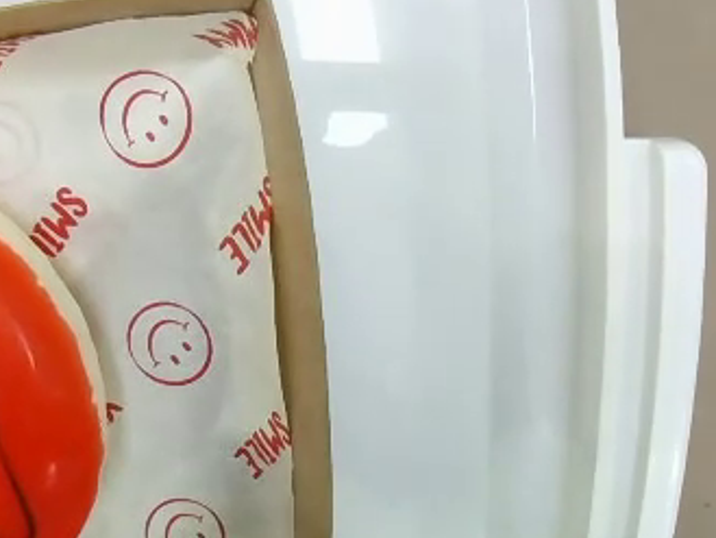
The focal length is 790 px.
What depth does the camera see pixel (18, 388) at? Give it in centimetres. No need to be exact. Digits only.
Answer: 12
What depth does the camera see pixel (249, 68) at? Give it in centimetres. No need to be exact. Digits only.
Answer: 13
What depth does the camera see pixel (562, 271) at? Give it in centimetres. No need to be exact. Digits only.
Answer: 15
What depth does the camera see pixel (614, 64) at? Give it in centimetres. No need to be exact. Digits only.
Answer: 13
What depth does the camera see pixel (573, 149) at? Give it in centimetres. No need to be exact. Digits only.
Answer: 14
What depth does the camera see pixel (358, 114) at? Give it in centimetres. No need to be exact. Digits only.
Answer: 14
